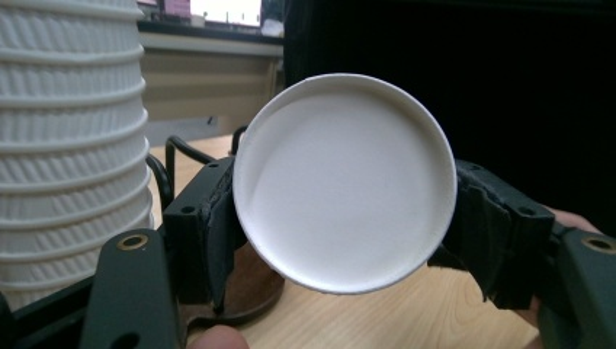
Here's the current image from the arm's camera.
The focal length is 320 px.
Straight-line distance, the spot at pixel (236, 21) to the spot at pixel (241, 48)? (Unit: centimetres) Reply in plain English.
approx 40.4 cm
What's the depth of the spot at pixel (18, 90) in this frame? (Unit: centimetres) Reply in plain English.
About 10.5 cm from the camera.
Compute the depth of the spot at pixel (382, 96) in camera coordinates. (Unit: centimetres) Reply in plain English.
About 9.7 cm from the camera.
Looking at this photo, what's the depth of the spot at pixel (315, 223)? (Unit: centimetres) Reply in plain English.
It's 9.2 cm away.
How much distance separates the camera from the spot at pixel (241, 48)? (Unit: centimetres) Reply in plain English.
I'd say 177.0 cm.
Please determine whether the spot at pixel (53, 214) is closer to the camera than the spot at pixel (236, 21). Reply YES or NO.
YES
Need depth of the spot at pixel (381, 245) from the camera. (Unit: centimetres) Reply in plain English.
Estimated at 9.0 cm.
